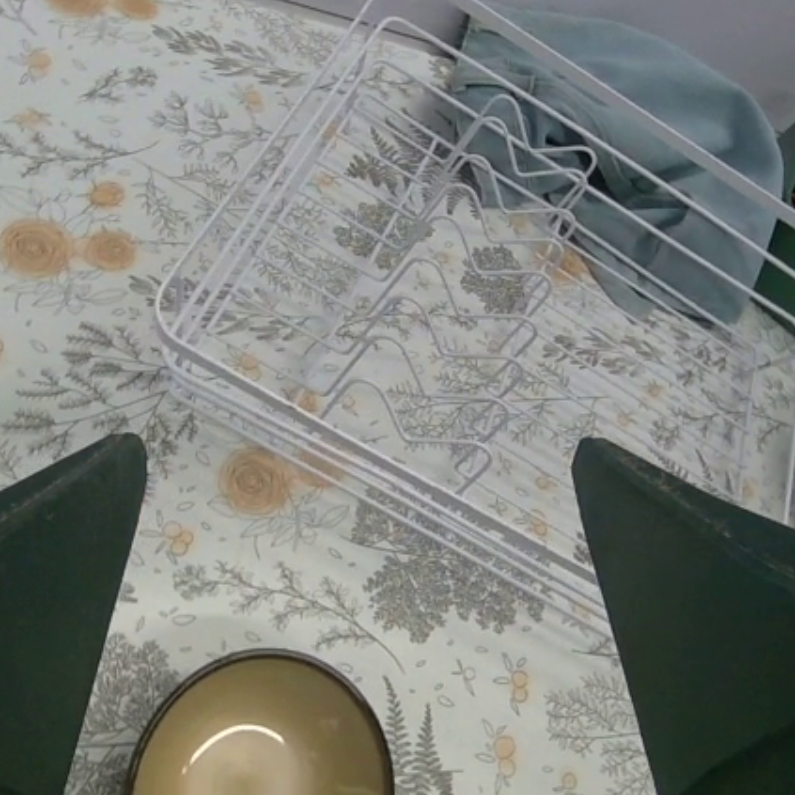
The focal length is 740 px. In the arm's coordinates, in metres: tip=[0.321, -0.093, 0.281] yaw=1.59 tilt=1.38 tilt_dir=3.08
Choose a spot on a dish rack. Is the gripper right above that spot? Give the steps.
Dish rack: pixel (414, 339)
Spot straight below the gripper: (169, 628)
Error right in the picture ≈ 0.132 m
Error up in the picture ≈ 0.187 m
Picture right, in the arm's axes = (cos(yaw), sin(yaw)) = (cos(1.59), sin(1.59)) = (-0.019, 1.000)
Picture up, in the arm's axes = (-sin(yaw), cos(yaw)) = (-1.000, -0.019)
Move = error right · picture right + error up · picture up = 0.132 · (-0.019, 1.000) + 0.187 · (-1.000, -0.019) = (-0.190, 0.128) m
New position = tip + move = (0.321, -0.093) + (-0.190, 0.128) = (0.131, 0.035) m
Distance to move = √((-0.190)² + 0.128²) = 0.229 m
Lined up (within 0.02 m)? 0.229 ≥ 0.02, so no
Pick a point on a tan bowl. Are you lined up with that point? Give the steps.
Tan bowl: pixel (264, 730)
Spot straight below the gripper: (169, 628)
Error right in the picture ≈ 0.047 m
Error up in the picture ≈ -0.045 m
Picture right, in the arm's axes = (cos(yaw), sin(yaw)) = (cos(1.59), sin(1.59)) = (-0.019, 1.000)
Picture up, in the arm's axes = (-sin(yaw), cos(yaw)) = (-1.000, -0.019)
Move = error right · picture right + error up · picture up = 0.047 · (-0.019, 1.000) + (-0.045) · (-1.000, -0.019) = (0.044, 0.048) m
New position = tip + move = (0.321, -0.093) + (0.044, 0.048) = (0.365, -0.045) m
Distance to move = √(0.044² + 0.048²) = 0.065 m
Lined up (within 0.02 m)? 0.065 ≥ 0.02, so no
